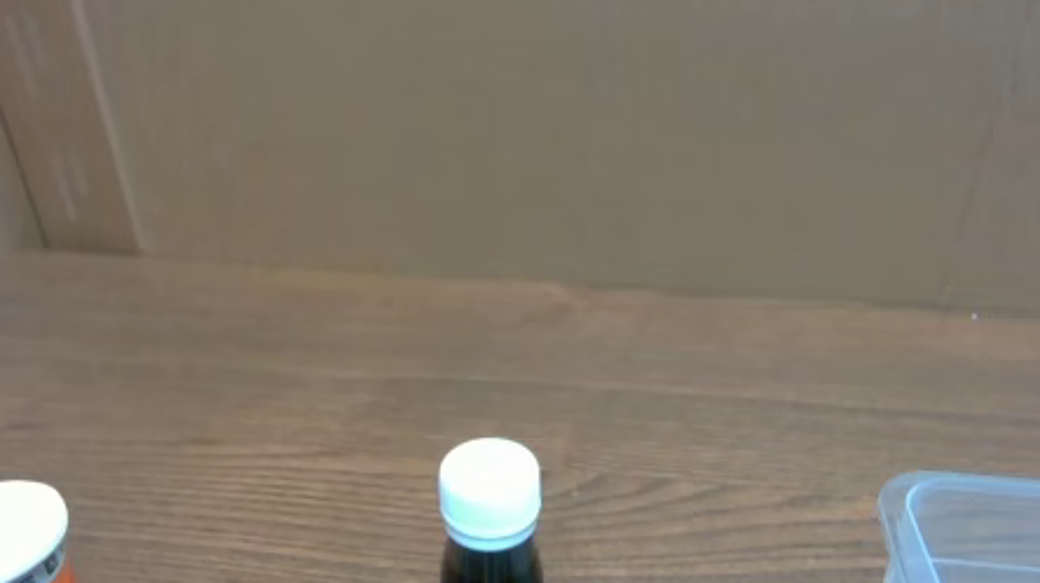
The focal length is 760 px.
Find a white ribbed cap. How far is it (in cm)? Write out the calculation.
Pixel: (488, 467)
Edge pixels: (439, 494), (539, 494)
Size in pixels = 539 - 439 = 100 px
Real size ~ 2.9 cm
Depth = focal length * real size / size in pixels = 760 * 2.9 / 100 = 22.0 cm
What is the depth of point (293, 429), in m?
0.433
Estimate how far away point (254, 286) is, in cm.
61.3
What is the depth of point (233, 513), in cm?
36.9
